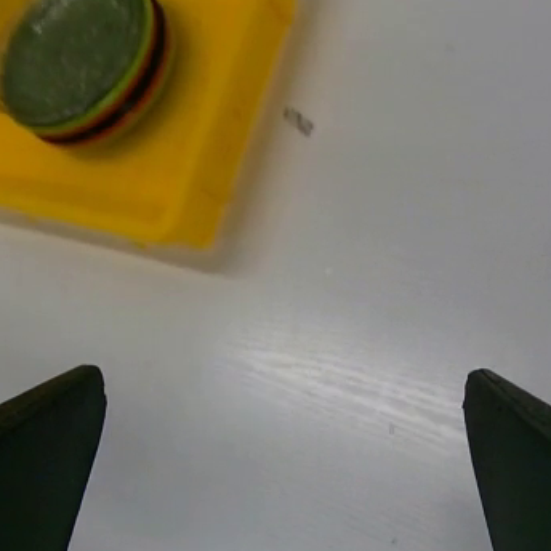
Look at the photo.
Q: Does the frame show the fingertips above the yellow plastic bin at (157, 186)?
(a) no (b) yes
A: (a)
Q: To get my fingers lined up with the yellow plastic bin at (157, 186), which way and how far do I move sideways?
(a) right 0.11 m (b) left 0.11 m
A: (b)
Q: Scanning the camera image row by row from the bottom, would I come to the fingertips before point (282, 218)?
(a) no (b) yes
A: (b)
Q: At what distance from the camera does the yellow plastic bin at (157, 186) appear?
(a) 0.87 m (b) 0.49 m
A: (b)
